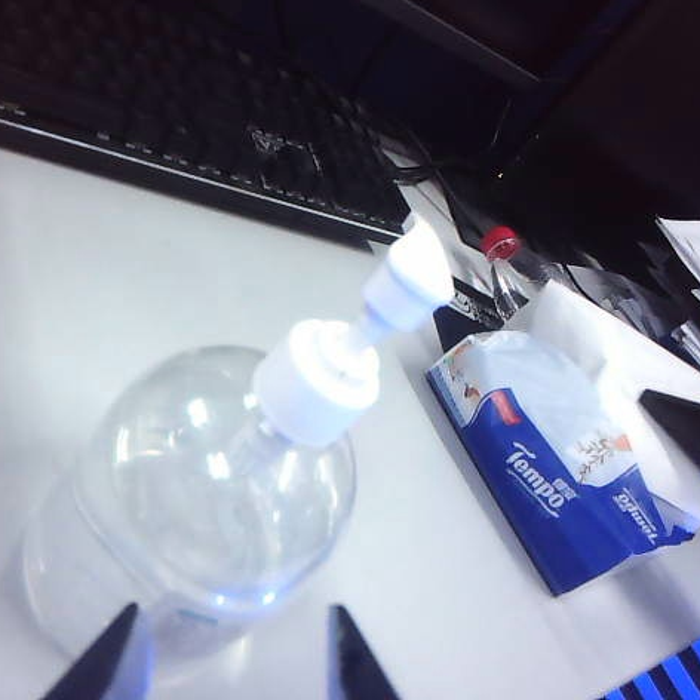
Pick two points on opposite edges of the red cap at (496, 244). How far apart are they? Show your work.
Actual size ≈ 3.0 cm
Endpoints: (483, 251), (514, 236)
Size in the image = sqrt((514 - 483)^2 + (251 - 236)^2) = 34 px
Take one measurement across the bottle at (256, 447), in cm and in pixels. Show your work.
Actual size ≈ 7.4 cm
Endpoints: (167, 360), (342, 530)
Size in the image = sqrt((342 - 167)^2 + (530 - 360)^2) = 244 px
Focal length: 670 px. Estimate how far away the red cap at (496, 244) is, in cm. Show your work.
Depth = focal length * actual size / size in the image = 670 * 3.0 / 34 = 59.1 cm
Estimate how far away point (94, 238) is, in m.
0.358
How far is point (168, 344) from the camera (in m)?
0.338
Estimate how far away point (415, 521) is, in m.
0.359
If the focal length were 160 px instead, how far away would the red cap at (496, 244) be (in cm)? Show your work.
Depth = focal length * actual size / size in the image = 160 * 3.0 / 34 = 14.1 cm
